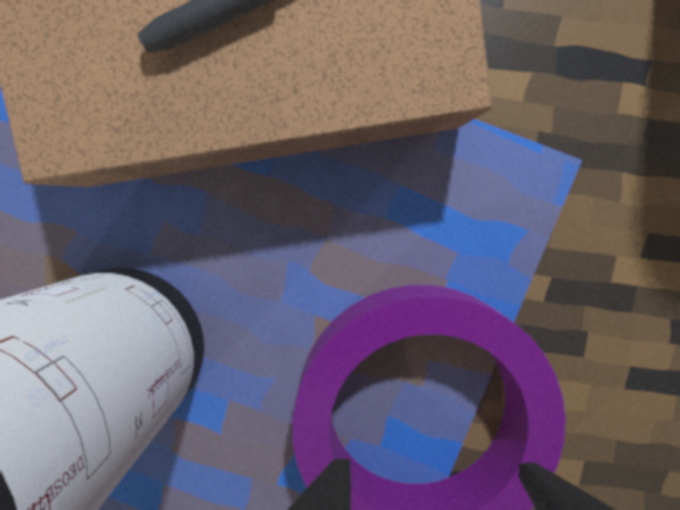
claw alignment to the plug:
7.1 cm left, 13.1 cm up
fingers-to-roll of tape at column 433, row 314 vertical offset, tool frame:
3.9 cm up
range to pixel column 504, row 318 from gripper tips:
6.1 cm
